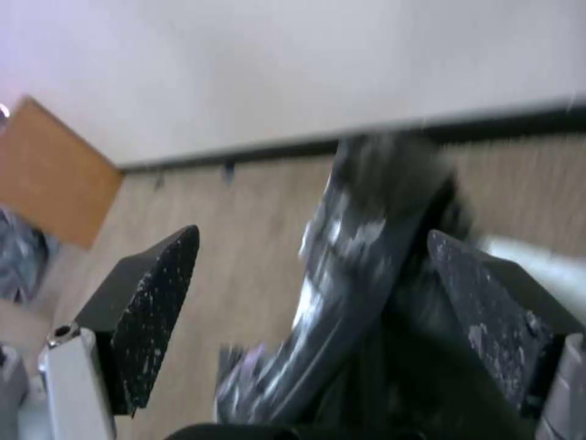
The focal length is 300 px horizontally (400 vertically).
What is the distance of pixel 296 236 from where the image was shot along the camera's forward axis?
26.27 inches

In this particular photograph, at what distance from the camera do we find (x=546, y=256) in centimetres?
41.3

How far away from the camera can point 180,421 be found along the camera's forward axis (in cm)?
68.1
